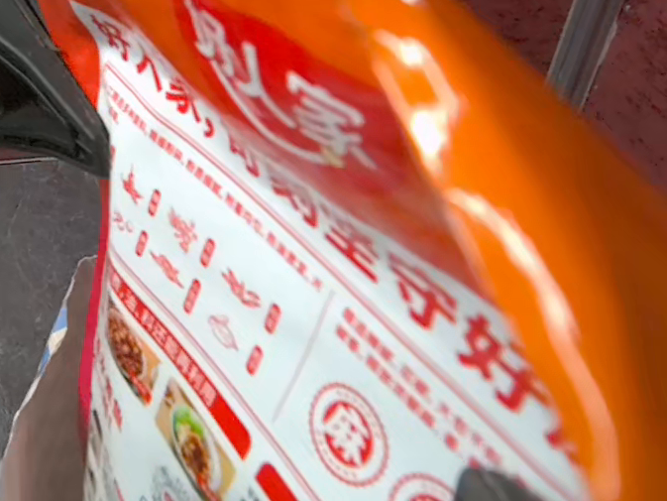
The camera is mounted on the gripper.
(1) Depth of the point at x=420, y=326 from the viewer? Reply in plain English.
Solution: Looks like 10.5 cm.
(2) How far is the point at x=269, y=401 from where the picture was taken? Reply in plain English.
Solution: The point at x=269, y=401 sits about 12.6 cm away.
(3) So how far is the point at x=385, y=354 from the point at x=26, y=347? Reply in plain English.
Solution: About 51.7 cm, straight-line.
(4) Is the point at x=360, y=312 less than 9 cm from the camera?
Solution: nope
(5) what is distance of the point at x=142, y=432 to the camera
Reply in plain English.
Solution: Approximately 15.4 cm.
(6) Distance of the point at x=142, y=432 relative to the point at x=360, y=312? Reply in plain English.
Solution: Roughly 7.0 cm.
